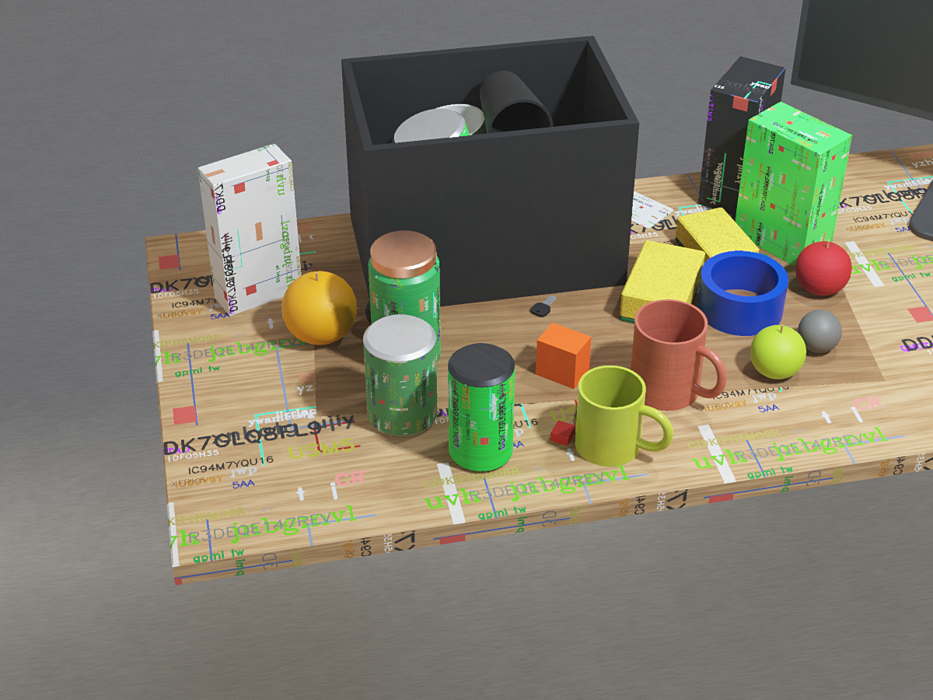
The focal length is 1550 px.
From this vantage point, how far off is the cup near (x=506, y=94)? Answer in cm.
173 centimetres
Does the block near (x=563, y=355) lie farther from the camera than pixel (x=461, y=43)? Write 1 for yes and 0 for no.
0
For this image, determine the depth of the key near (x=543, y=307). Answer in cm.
178 centimetres
